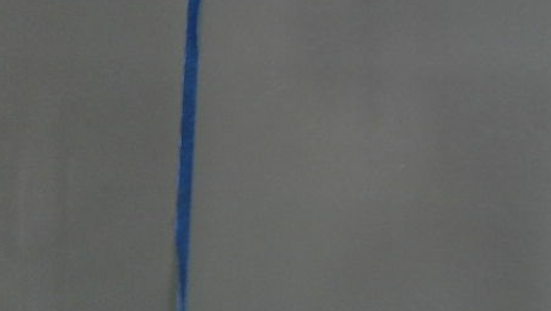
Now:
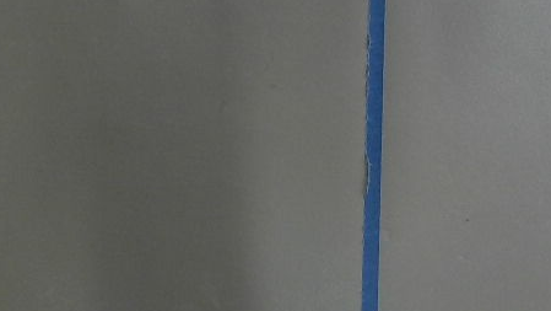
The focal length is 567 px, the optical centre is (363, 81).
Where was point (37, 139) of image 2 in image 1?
[511, 233]
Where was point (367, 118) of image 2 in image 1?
out of view
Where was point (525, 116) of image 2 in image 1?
out of view
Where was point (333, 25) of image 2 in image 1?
out of view
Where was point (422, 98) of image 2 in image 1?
out of view
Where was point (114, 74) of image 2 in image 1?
out of view
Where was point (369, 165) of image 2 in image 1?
out of view
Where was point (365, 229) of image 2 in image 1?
out of view
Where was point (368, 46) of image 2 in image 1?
out of view
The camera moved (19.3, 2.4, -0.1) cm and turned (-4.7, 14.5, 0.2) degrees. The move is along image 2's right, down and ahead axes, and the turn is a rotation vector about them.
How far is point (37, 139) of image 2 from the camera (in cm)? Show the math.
In image 1: (511, 233)
Lens distortion: small
Without the rotation = (511, 233) rotated by (4.7, -14.5, -0.2) degrees = (363, 180)
Parallax in x = 363 - 37 = 326 px
Pixels from centre = 363 - 363 = 0 px
Depth = (focal length * move right - pixels from centre * move ahead) / parallax = (567 * 19.3 - 0 * (-0.1)) / 326 = (10943.1 - 0) / 326 = 10943.1 / 326 = 33.6 cm
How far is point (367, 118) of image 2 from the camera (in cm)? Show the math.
In image 1: out of view, so can't triangulate
Depth by eye: about 34.9 cm
